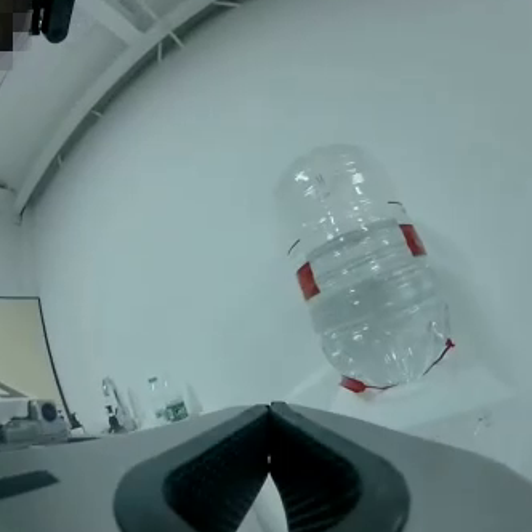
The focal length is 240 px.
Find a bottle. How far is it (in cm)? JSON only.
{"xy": [367, 279], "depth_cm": 34.6}
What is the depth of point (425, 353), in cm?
32.5
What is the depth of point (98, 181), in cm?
119.2
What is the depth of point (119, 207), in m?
1.074
